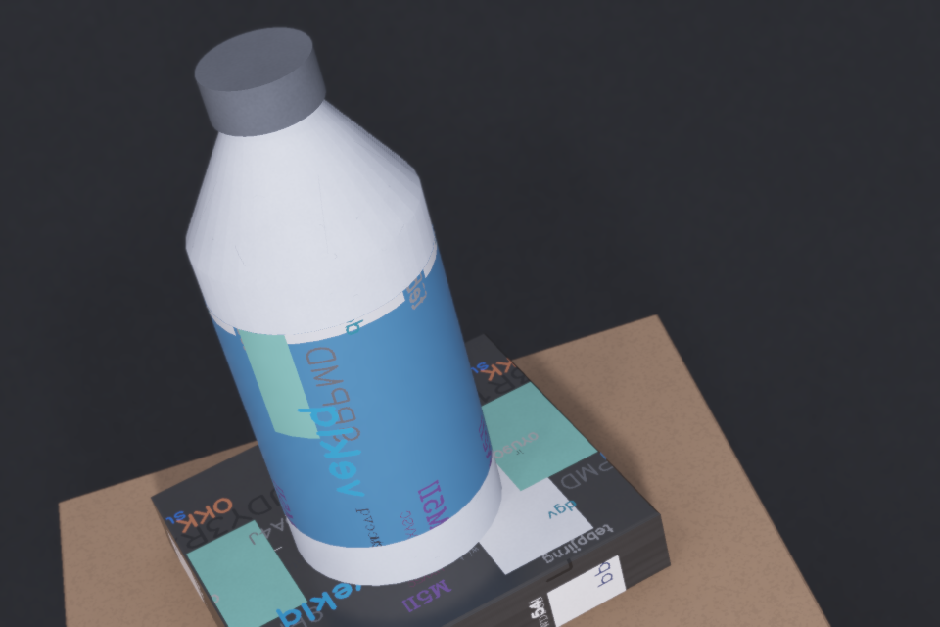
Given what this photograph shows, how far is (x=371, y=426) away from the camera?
47.7 cm

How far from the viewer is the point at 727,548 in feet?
1.723

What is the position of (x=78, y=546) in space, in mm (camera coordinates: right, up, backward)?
(-126, -75, -587)

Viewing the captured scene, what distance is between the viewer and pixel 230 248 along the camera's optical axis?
0.453 m

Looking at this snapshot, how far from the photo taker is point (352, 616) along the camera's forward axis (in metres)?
0.504

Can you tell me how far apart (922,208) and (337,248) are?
1.765 ft

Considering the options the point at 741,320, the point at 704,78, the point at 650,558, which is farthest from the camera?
the point at 704,78

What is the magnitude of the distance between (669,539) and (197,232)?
0.170m

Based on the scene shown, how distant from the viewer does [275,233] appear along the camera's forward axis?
447 mm

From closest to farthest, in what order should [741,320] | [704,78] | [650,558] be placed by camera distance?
[650,558] < [741,320] < [704,78]

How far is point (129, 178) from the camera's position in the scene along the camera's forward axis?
1.111 m

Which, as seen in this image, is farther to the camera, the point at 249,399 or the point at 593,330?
the point at 593,330

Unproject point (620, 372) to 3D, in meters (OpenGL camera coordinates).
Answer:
(0.050, -0.020, -0.598)

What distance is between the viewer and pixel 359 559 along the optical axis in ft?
1.661

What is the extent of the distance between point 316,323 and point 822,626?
0.162m

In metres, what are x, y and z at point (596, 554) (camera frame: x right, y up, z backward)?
(0.035, -0.067, -0.507)

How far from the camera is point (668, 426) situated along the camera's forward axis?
0.572 meters

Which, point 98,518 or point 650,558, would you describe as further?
point 98,518

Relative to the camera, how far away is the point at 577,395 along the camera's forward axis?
59.4 cm

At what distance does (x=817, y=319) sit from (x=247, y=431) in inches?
11.06

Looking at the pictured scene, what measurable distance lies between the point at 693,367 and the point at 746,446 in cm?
6.3

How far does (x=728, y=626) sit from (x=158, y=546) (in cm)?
18.8
